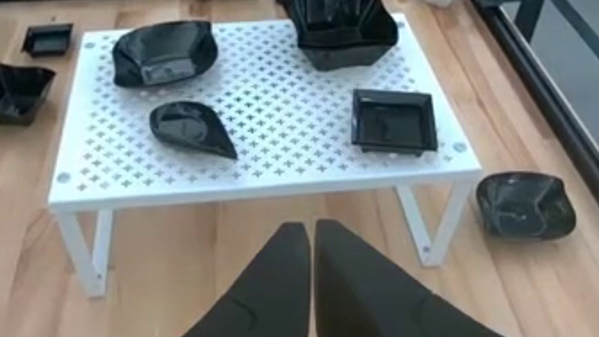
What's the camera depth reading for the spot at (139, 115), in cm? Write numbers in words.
forty-six centimetres

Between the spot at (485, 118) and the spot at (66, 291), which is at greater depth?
the spot at (485, 118)

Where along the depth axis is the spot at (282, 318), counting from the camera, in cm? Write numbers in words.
seven centimetres

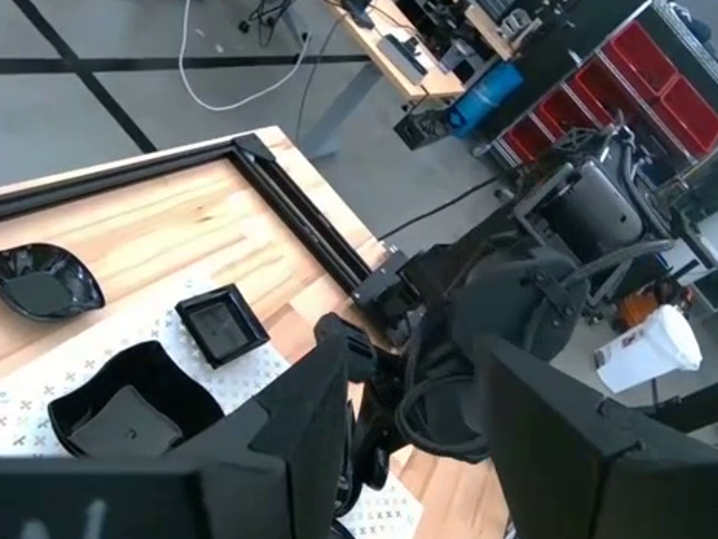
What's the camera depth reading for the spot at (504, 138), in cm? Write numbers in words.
four hundred twenty-eight centimetres

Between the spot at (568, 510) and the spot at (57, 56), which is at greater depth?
the spot at (57, 56)

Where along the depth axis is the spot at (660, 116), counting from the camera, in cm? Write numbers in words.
three hundred eighty centimetres

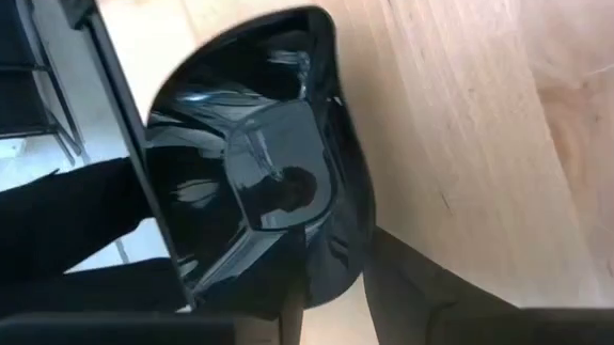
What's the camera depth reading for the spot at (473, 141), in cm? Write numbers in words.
nine centimetres

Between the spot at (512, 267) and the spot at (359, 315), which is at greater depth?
the spot at (359, 315)

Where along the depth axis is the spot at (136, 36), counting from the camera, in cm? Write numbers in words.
fifteen centimetres

